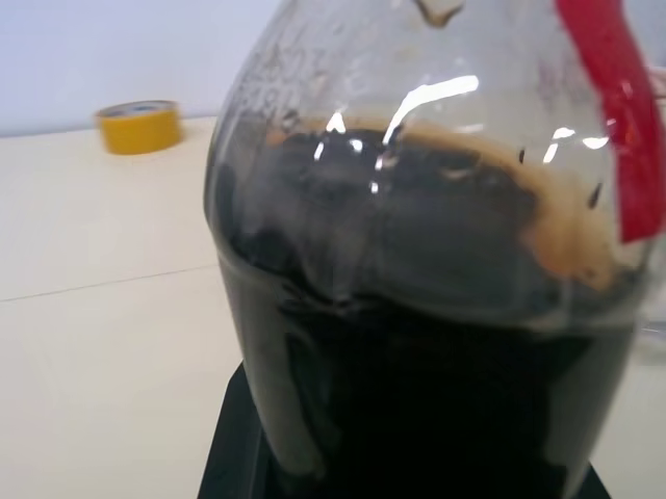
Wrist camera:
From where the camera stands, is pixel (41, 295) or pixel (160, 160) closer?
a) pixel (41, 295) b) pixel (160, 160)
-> a
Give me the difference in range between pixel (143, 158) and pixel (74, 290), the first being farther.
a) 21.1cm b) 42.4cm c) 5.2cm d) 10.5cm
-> a
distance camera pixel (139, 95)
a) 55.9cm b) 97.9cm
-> a
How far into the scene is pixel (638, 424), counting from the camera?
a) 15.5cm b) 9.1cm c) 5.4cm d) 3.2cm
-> a
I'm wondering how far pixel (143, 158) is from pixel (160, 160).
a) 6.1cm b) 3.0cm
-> b
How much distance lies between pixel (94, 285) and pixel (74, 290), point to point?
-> 1.0cm
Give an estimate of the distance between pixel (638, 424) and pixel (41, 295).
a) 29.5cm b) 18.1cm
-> a
